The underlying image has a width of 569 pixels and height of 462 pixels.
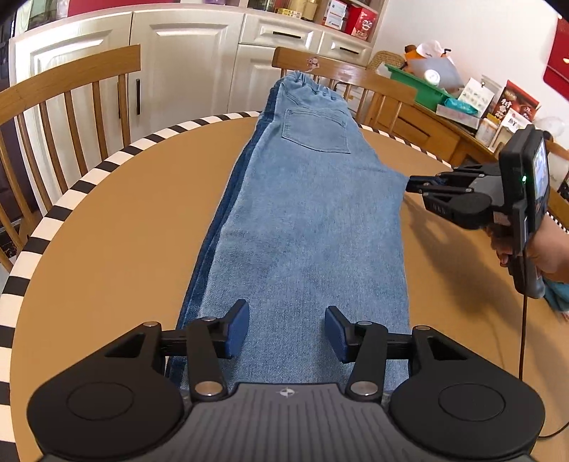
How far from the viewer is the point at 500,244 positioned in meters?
0.21

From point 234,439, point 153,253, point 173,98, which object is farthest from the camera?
point 173,98

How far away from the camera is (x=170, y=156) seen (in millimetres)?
247

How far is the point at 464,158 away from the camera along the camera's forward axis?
791 mm

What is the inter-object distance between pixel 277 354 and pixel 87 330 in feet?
0.35

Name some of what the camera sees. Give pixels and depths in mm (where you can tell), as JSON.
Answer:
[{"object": "green bin", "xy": [420, 87]}, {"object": "black cable", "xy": [522, 338]}, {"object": "round brown table", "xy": [117, 227], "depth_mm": 165}]

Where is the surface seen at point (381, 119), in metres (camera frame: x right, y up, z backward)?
(0.386, 0.522, -0.961)

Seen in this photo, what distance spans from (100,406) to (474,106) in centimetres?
123.8

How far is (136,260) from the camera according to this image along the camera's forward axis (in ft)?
0.49

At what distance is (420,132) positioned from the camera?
2.841 ft

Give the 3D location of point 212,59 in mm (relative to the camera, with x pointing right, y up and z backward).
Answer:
(-277, 681, -760)

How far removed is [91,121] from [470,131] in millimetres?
1357

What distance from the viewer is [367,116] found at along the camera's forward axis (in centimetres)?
101.1

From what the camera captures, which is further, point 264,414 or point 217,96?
point 217,96

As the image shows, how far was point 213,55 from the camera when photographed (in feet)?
2.46

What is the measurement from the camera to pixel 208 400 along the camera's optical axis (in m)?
0.06

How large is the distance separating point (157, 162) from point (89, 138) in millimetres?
744

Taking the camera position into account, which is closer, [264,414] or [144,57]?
[264,414]
